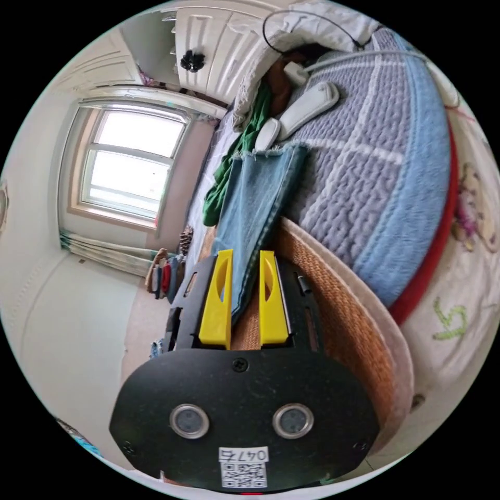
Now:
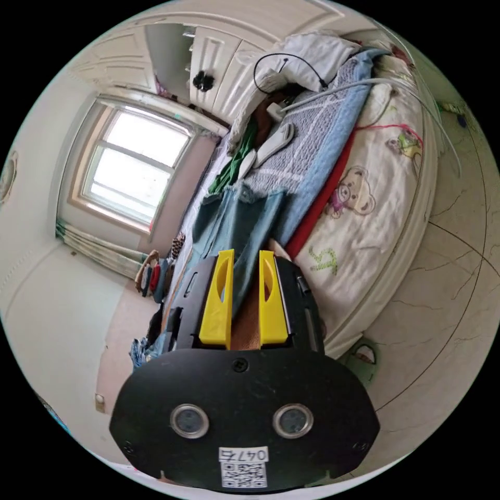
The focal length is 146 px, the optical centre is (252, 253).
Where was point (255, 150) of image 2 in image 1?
[276, 118]
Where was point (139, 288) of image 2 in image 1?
[150, 291]
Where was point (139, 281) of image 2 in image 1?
[149, 284]
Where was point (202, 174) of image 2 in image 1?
[203, 161]
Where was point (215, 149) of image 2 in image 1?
[214, 133]
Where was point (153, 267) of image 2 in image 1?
[163, 267]
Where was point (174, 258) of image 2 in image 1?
[184, 254]
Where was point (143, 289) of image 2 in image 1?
[155, 291]
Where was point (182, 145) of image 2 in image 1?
[178, 133]
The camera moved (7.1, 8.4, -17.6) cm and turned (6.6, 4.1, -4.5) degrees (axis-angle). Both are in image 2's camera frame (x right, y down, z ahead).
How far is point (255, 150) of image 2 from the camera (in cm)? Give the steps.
Same point in image 1: (276, 118)
Lens distortion: too large to triangulate
Depth by eye ≈ 63.0 cm
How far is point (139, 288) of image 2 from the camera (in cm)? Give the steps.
Same point in image 1: (150, 291)
Lens distortion: too large to triangulate
Depth by eye ≈ 144.1 cm
